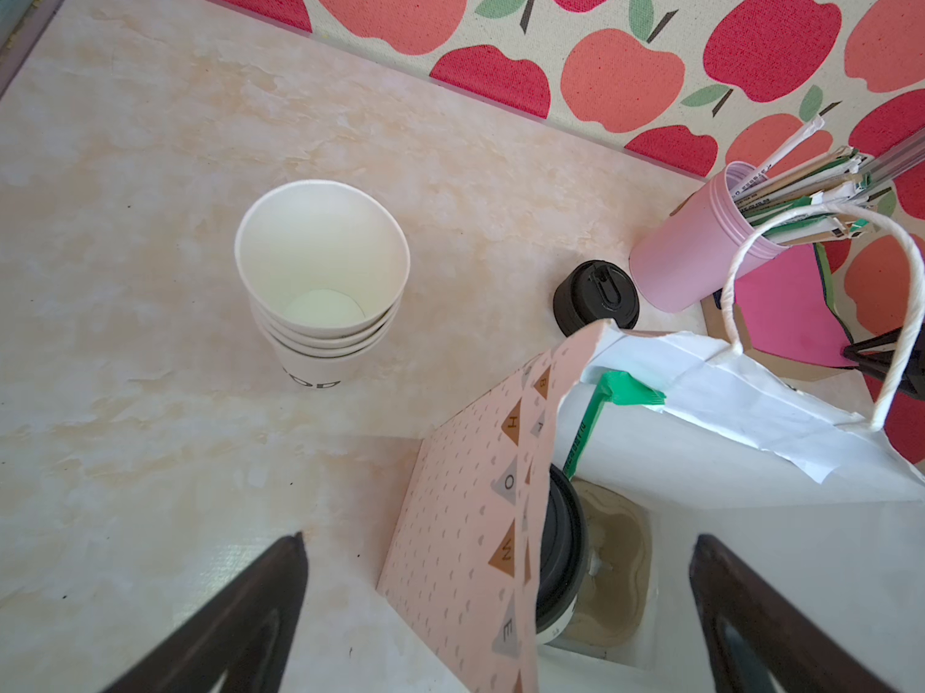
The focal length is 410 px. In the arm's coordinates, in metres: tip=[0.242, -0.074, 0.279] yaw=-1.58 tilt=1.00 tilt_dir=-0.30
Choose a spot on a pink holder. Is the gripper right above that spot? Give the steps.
Pink holder: at (680, 261)
Going straight down, the gripper lands at: (357, 545)
Gap right in the picture ≈ 0.310 m
Gap up in the picture ≈ 0.271 m
Picture right, in the arm's axes = (cos(yaw), sin(yaw)) = (cos(-1.58), sin(-1.58)) = (-0.009, -1.000)
Picture up, in the arm's axes = (-sin(yaw), cos(yaw)) = (1.000, -0.009)
Move = gap right × picture right + gap up × picture up = 0.310 × (-0.009, -1.000) + 0.271 × (1.000, -0.009) = (0.268, -0.312) m
Goal = tip + move = (0.242, -0.074) + (0.268, -0.312) = (0.510, -0.386) m
Length of the move = √(0.268² + (-0.312)²) = 0.411 m
Lined up (within 0.02 m)? 0.411 ≥ 0.02, so no
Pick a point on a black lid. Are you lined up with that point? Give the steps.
Black lid: at (598, 291)
Going straight down, the gripper lands at: (357, 545)
Gap right in the picture ≈ 0.207 m
Gap up in the picture ≈ 0.222 m
Picture right, in the arm's axes = (cos(yaw), sin(yaw)) = (cos(-1.58), sin(-1.58)) = (-0.009, -1.000)
Picture up, in the arm's axes = (-sin(yaw), cos(yaw)) = (1.000, -0.009)
Move = gap right × picture right + gap up × picture up = 0.207 × (-0.009, -1.000) + 0.222 × (1.000, -0.009) = (0.220, -0.209) m
Goal = tip + move = (0.242, -0.074) + (0.220, -0.209) = (0.462, -0.283) m
Length of the move = √(0.220² + (-0.209)²) = 0.303 m
Lined up (within 0.02 m)? 0.303 ≥ 0.02, so no
